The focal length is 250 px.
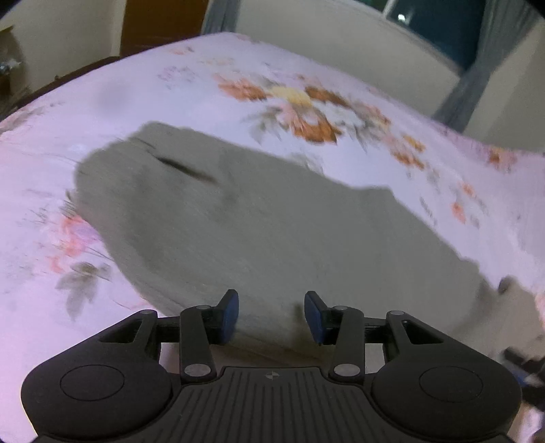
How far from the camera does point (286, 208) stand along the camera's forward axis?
24.2 centimetres

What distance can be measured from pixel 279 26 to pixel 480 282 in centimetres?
187.1

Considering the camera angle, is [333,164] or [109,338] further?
[333,164]

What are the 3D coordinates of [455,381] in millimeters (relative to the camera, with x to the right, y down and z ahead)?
(48, 39, 46)

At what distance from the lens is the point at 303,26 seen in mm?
1313

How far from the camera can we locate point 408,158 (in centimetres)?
48.7

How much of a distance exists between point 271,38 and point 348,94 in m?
1.226

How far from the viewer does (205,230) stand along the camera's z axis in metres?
0.199

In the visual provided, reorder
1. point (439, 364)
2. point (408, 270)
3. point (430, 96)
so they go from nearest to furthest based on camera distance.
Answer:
point (439, 364), point (408, 270), point (430, 96)

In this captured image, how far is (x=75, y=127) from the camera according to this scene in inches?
9.93

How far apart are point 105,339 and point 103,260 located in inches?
5.35

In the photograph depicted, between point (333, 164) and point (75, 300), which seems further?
point (333, 164)

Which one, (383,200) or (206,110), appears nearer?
(383,200)

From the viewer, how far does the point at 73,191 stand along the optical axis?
20.0cm

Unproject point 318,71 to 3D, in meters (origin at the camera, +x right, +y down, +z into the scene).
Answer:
(0.175, -0.609, 0.802)

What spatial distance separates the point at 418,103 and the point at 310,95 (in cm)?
153.3

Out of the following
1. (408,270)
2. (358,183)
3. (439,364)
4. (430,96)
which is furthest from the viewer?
(430,96)

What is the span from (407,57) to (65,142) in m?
1.980

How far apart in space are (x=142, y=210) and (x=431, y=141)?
86.4 centimetres

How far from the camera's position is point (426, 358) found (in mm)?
58

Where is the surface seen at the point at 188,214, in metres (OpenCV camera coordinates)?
(-0.068, -0.016, 0.199)

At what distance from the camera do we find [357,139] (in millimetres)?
453

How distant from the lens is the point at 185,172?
0.707 feet
